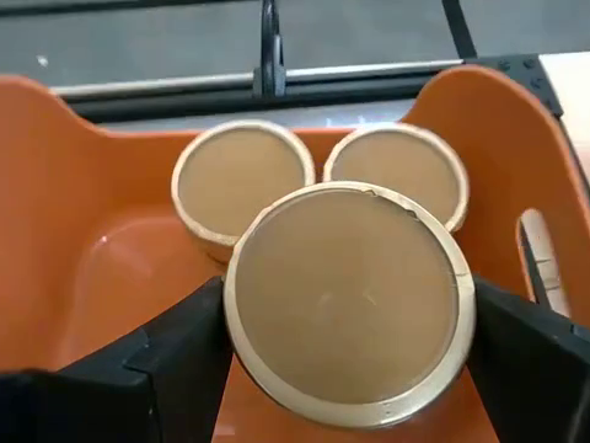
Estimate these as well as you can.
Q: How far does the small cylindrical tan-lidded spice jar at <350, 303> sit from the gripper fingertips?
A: Approximately 0.7 cm.
